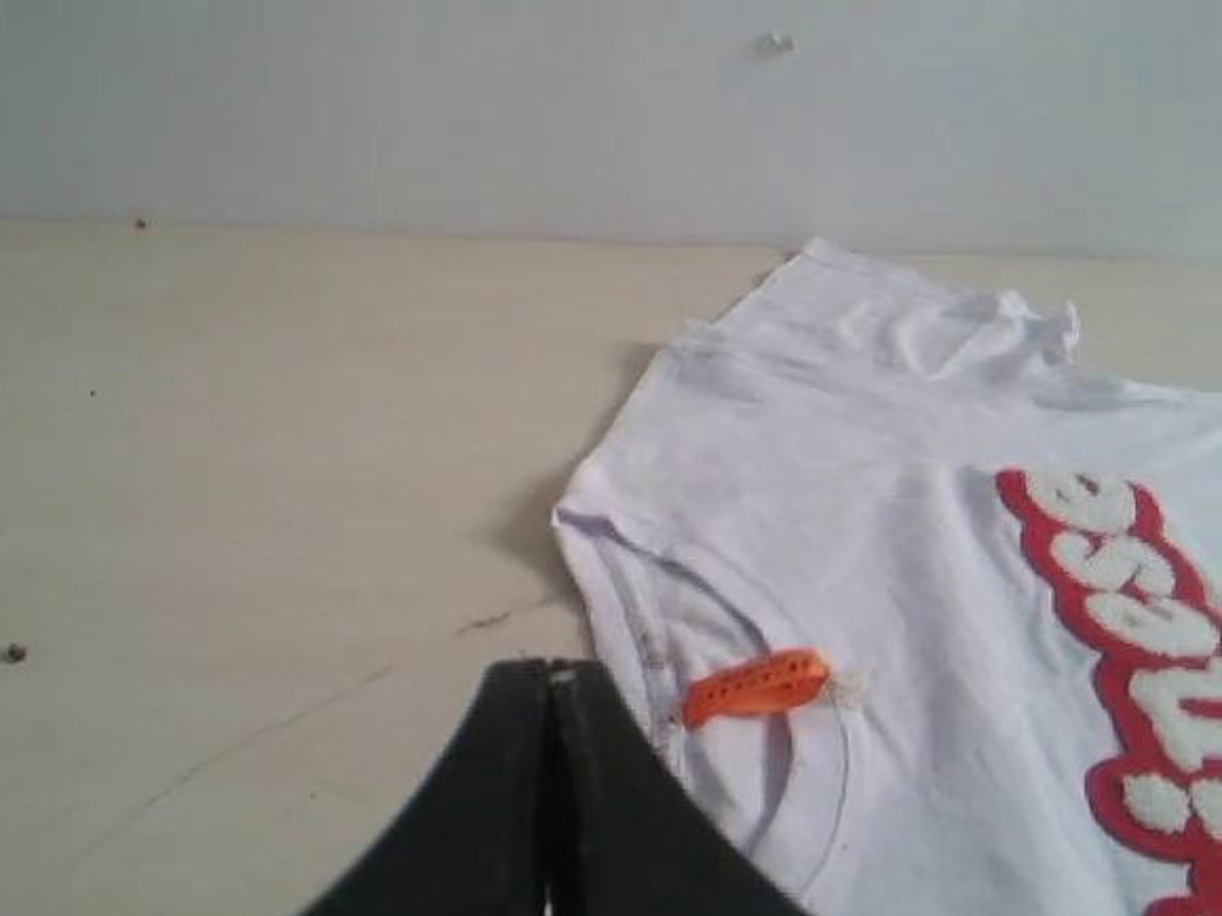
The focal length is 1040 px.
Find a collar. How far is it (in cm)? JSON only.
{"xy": [712, 575], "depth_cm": 40.6}
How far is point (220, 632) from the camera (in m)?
0.37
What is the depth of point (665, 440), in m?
0.49
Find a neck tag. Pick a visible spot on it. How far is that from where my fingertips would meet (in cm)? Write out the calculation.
Where the fingertips would meet: pixel (556, 737), depth ≈ 12.0 cm
Neck tag: pixel (756, 684), depth ≈ 34.0 cm
Ahead = object depth - fingertip depth = 34.0 - 12.0 = 22.0 cm
Right of the fingertips ≈ 6.8 cm
Down from the fingertips ≈ 4.1 cm
Distance = √(ahead² + right² + down²) = √(22.0² + 6.8² + 4.1²) = 23.4 cm
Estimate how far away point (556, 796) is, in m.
0.10
